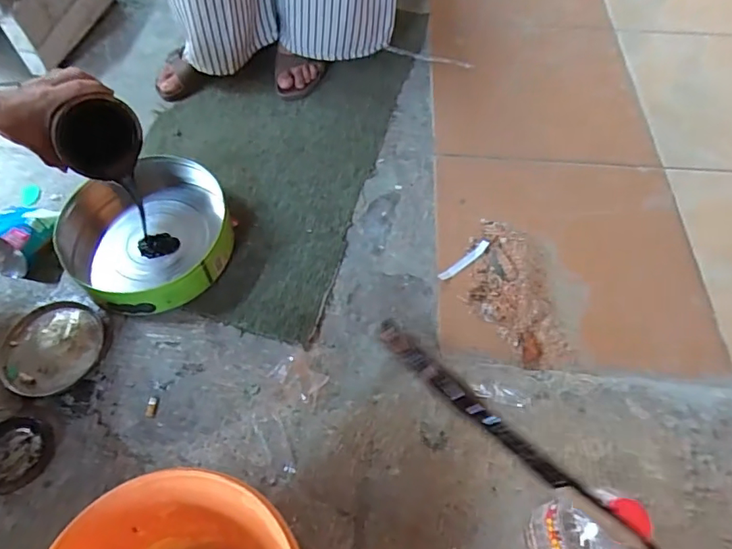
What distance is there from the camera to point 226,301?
2.531ft

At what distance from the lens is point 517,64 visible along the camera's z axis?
3.426ft

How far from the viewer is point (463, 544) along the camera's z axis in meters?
0.570

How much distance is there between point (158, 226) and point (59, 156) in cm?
21.3

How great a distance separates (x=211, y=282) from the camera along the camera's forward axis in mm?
776

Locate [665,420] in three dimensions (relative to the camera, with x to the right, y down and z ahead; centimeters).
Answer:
(36.9, 18.1, 67.6)

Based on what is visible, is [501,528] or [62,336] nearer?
[501,528]

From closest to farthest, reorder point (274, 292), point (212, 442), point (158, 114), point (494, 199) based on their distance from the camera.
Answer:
point (212, 442)
point (274, 292)
point (494, 199)
point (158, 114)

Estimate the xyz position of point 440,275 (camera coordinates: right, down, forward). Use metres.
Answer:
(0.109, 0.001, 0.791)

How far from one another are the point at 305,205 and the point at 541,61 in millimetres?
564

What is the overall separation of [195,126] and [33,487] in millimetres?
659

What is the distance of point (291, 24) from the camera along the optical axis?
3.205 feet

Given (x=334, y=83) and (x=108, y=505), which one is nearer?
(x=108, y=505)

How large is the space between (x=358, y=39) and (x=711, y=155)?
0.664 meters

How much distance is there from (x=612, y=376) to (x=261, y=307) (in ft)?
1.631

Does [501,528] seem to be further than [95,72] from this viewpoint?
No

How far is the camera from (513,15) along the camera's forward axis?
1104 mm

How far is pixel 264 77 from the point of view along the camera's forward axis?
1013mm

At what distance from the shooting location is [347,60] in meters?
1.026

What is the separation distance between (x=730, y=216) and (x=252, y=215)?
0.756m

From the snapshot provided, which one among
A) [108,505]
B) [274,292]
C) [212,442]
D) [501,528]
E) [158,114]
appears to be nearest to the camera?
[108,505]

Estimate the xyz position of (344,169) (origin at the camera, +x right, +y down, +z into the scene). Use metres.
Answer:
(-0.040, -0.185, 0.908)

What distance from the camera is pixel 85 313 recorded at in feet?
2.510
